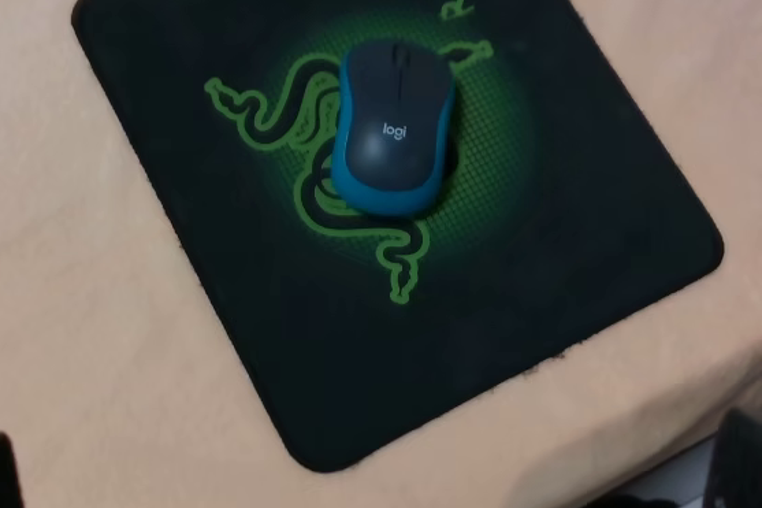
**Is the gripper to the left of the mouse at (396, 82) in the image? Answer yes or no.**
yes

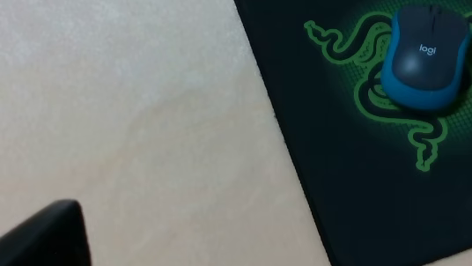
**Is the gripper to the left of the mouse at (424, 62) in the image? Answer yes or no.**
yes

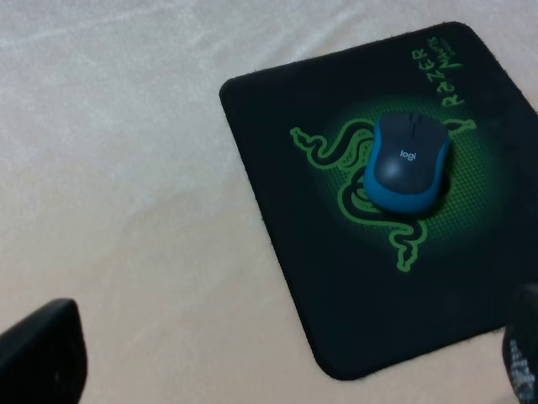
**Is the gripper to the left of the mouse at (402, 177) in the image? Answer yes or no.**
yes

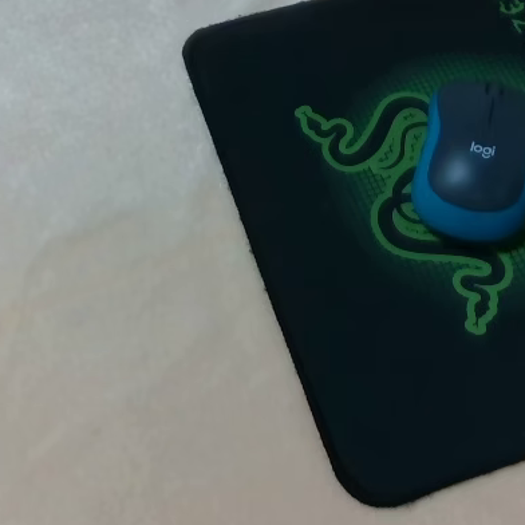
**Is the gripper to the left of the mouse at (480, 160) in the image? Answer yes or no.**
yes

